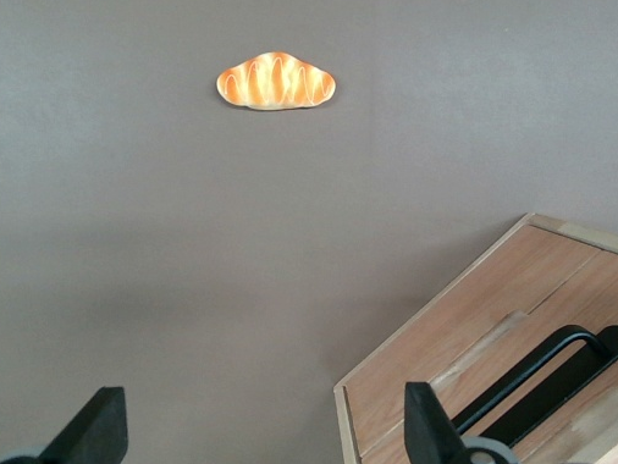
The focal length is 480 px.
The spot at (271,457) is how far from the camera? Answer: 0.633 metres
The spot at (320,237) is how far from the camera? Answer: 0.586 metres
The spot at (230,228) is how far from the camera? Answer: 0.581 metres
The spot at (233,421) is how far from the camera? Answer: 0.623 metres
